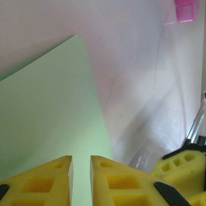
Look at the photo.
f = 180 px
tcp to the paper at (x=36, y=111) along the approach axis, how far
No need to be exact. Say it as you would aloud.
Three centimetres.

The paper at (x=36, y=111): lateral and vertical shift needed to align the TCP? No need to be exact. Say it as you would aloud.
Left: three centimetres, then up: one centimetre.

